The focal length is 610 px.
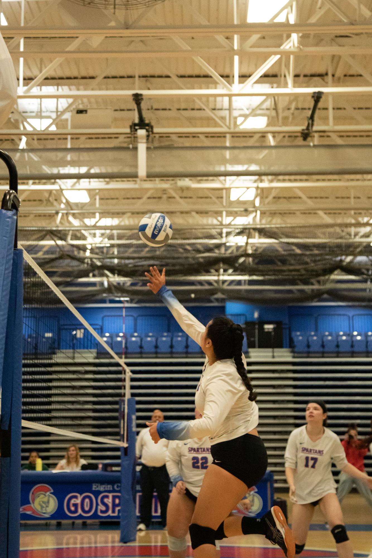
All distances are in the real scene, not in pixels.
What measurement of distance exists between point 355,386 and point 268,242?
23.2 ft

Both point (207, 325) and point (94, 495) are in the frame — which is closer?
point (207, 325)

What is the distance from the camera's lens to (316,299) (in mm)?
14492

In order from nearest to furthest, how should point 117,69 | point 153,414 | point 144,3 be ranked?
point 144,3 → point 153,414 → point 117,69

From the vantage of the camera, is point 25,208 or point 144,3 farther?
point 25,208

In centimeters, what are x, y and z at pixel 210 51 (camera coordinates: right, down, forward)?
(33, -311, 831)

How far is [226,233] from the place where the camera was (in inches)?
444

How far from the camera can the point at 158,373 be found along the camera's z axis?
18281 millimetres

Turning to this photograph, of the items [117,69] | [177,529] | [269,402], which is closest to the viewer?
[177,529]

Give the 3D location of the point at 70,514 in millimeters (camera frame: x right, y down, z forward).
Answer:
(-1775, 3633, 9359)

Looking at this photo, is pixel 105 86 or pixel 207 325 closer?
pixel 207 325

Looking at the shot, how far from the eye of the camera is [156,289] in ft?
13.4

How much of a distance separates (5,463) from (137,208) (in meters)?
11.8

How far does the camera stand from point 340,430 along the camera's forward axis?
1719 cm

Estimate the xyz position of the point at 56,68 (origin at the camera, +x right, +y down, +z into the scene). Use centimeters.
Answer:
(-245, -398, 1148)

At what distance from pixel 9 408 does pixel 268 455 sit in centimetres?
1538

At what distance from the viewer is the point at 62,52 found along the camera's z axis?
8.32m

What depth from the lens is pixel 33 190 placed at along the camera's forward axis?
42.8 feet

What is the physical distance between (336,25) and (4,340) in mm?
6476

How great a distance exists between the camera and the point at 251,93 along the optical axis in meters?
9.06

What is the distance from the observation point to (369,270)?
36.9 ft

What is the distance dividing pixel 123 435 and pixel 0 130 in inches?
211

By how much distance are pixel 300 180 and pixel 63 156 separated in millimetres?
7997
